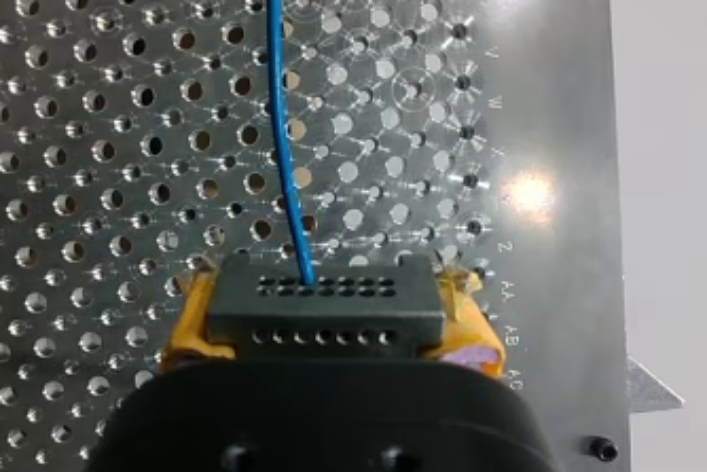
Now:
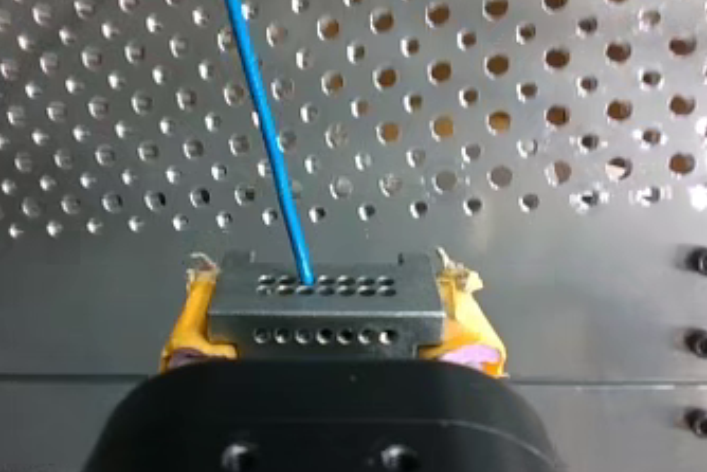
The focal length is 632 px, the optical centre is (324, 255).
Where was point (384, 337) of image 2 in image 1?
moved
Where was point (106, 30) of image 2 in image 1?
out of view
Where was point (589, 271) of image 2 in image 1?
out of view
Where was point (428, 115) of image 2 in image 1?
out of view
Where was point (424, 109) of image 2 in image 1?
out of view
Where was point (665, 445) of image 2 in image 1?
out of view
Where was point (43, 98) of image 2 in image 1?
out of view
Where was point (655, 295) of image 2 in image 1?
out of view
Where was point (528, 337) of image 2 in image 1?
out of view
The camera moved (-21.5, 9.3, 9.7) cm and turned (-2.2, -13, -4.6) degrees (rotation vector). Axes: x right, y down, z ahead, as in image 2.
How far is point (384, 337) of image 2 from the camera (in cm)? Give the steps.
In image 1: it moved, so can't triangulate
Depth by eye ≈ 11.3 cm
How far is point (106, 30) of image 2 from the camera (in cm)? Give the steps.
In image 1: out of view, so can't triangulate
Depth by eye ≈ 26.1 cm
